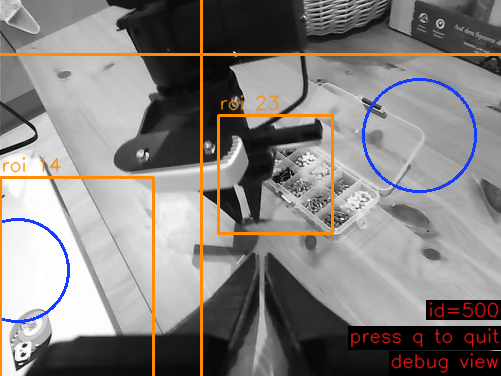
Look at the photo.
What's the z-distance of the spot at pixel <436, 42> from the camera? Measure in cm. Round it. 47 cm
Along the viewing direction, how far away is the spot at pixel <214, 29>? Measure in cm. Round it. 19 cm
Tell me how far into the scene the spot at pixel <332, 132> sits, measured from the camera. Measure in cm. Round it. 41 cm
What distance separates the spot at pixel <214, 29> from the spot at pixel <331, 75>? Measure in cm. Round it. 32 cm
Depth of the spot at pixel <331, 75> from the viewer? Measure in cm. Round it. 48 cm
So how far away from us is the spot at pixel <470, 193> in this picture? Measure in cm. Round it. 33 cm
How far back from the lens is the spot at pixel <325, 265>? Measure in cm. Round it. 31 cm
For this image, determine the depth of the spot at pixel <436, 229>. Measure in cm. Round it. 31 cm
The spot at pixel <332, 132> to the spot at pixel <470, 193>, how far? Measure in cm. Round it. 15 cm
